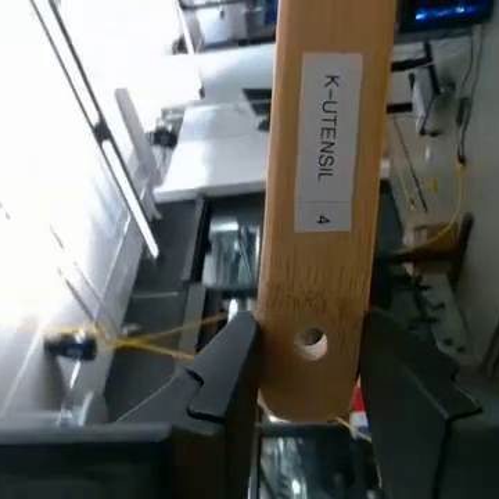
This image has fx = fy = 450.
Operator: From where this photo was taken, how far away is the small white label located at [333, 69]?
A. 2 inches
B. 5 inches
C. 7 inches
D. 3 inches
Robot: D. 3 inches
Operator: Does the small white label located at [333, 69] have a width larger than 0.98 inches?
A. No
B. Yes
Robot: A. No
